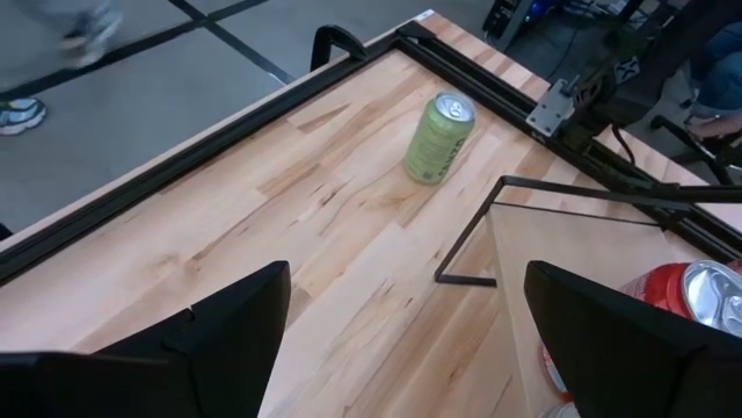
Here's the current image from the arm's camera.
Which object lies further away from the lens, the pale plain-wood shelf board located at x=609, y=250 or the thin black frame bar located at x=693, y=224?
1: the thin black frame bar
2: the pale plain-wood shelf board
1
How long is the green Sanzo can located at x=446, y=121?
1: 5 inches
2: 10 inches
1
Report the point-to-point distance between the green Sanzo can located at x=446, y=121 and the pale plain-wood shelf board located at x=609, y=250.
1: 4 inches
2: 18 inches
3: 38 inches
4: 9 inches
4
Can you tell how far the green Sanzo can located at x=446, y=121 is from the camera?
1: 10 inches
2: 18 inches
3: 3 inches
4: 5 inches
2
